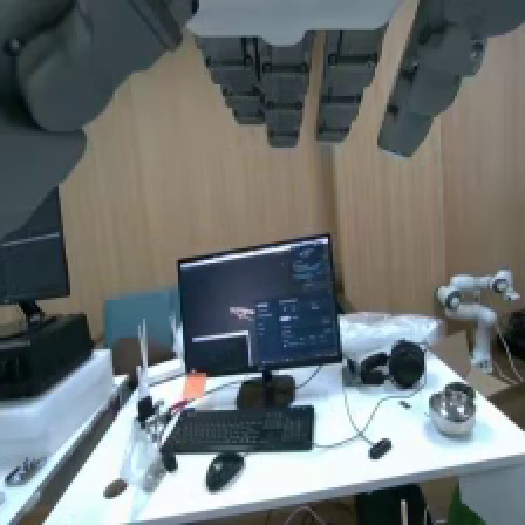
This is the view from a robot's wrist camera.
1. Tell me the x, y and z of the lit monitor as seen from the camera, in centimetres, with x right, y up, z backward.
(-2.4, -12.8, -111.0)
